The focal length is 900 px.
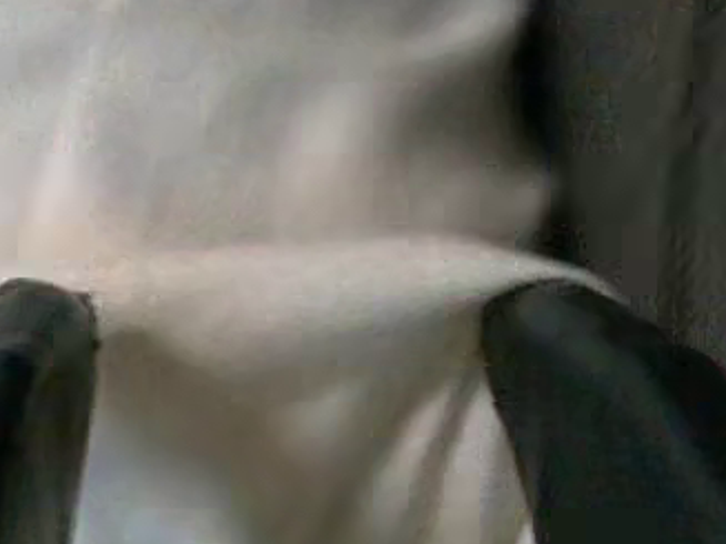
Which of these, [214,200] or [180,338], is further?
[214,200]

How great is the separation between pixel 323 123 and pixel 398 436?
0.060 metres

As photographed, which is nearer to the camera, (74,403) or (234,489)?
(74,403)

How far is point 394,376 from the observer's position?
4.53 inches

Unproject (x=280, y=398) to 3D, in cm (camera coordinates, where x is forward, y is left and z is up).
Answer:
(11.4, 1.0, -1.6)

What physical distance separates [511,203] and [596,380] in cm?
8.3

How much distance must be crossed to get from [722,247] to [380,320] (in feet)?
0.130

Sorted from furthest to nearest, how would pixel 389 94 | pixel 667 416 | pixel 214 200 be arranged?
1. pixel 389 94
2. pixel 214 200
3. pixel 667 416

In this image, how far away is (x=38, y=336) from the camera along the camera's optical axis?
0.257 ft

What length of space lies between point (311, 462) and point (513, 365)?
30 millimetres

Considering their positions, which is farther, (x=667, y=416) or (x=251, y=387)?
(x=251, y=387)

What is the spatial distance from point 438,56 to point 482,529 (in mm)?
99

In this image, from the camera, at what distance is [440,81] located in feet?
0.582

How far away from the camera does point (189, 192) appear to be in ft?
0.444

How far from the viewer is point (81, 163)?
134 mm

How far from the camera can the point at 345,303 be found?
0.375 ft

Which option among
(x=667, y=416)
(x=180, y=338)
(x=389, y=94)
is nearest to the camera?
(x=667, y=416)

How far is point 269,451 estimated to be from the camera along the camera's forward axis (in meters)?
0.115

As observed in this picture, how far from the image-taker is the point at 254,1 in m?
0.165

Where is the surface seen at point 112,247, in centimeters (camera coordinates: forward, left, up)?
(12.7, 3.6, 0.3)

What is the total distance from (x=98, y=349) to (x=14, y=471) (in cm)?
3.2

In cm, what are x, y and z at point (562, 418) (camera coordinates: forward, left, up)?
(9.2, -1.9, -1.4)

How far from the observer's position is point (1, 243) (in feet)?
0.410
